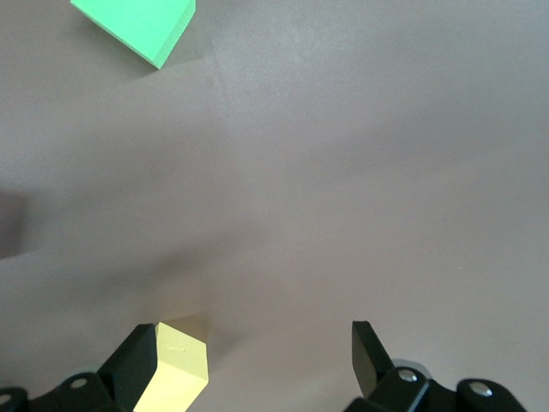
The image puts the spot at pixel [59, 66] at a depth of 28.0 centimeters.
The image puts the spot at pixel [435, 183] at a depth of 40.0 centimeters.
The image puts the spot at pixel [246, 320] at a depth of 39.3 centimeters.
The image puts the spot at pixel [536, 265] at a depth of 48.0 centimeters.
The image puts the spot at pixel [261, 303] at a depth of 39.1 centimeters.
The image puts the spot at pixel [506, 303] at a depth of 48.8 centimeters.
